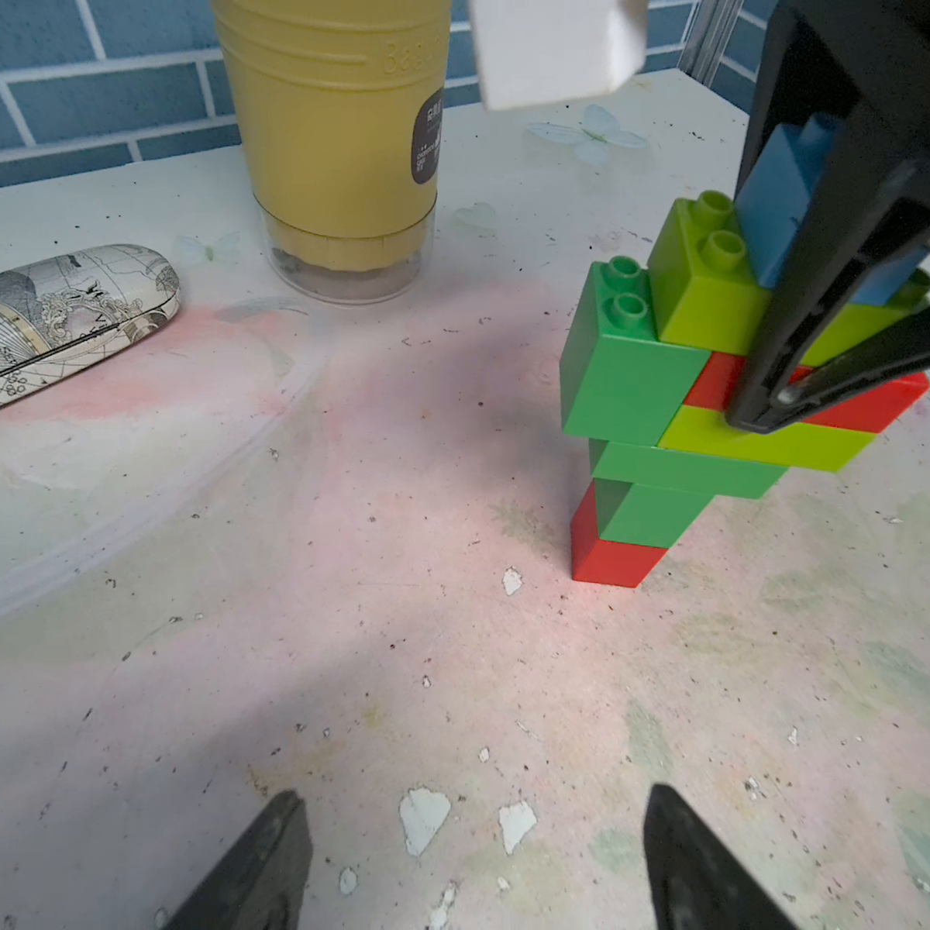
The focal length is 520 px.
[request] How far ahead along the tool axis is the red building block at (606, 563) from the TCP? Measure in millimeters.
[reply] about 138 millimeters
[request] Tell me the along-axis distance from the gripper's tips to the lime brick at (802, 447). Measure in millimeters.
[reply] about 77 millimeters
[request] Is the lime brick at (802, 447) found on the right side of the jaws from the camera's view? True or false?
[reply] true
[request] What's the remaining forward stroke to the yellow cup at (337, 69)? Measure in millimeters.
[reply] about 220 millimeters
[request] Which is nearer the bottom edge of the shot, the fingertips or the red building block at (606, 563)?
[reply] the fingertips
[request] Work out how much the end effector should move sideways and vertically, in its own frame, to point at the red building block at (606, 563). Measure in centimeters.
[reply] 6.1 centimeters to the right and 4.6 centimeters down
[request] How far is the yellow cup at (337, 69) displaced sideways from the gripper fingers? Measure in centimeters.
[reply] 6.0 centimeters to the left
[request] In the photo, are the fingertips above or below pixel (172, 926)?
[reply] above
